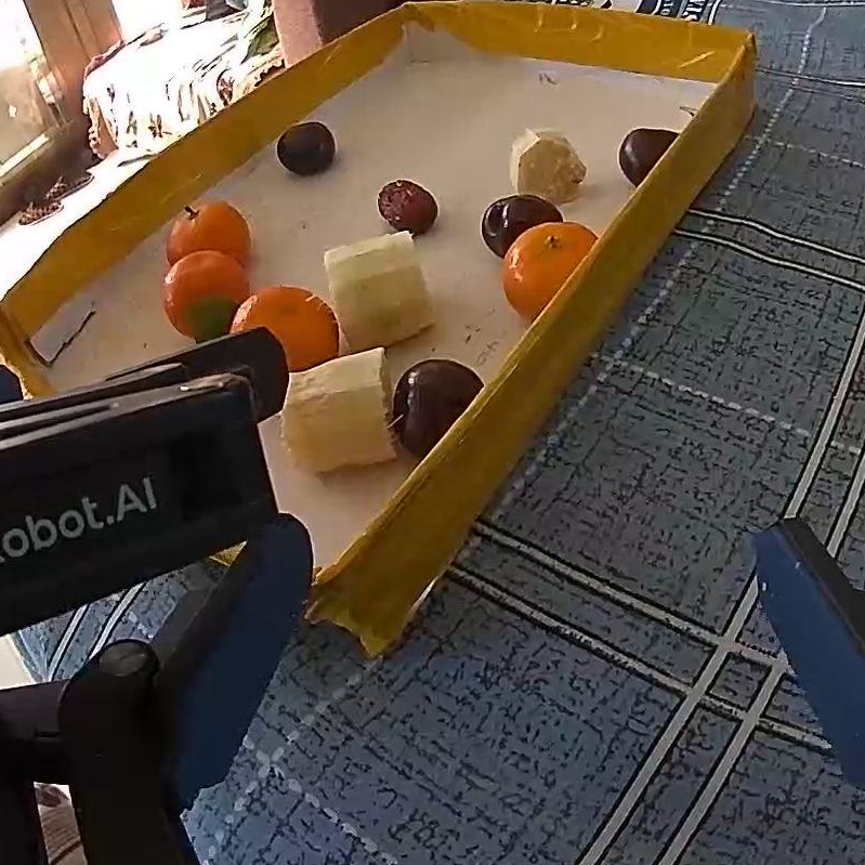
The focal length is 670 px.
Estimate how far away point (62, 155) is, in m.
2.422
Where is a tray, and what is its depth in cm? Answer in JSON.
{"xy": [424, 95], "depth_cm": 35.9}
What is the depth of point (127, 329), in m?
0.250
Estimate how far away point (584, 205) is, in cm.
27.0
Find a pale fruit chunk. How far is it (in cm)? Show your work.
Location: (335, 418)
Edges: (327, 361), (345, 466)
Span in pixels = sqrt((345 - 327)**2 + (466 - 361)**2) = 107 px
Actual span ~ 3.0 cm
Distance from the camera = focal length * actual span / span in pixels = 670 * 3.0 / 107 = 18.8 cm
